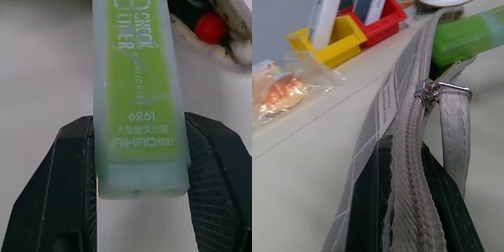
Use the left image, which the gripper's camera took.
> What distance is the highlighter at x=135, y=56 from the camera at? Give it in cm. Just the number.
9.3
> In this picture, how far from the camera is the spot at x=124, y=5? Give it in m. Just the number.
0.101
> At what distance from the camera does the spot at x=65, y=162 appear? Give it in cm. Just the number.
7.1
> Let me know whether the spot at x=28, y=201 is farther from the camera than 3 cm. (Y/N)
Y
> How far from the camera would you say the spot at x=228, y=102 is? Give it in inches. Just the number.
9.0
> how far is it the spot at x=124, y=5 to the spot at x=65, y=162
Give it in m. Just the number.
0.054
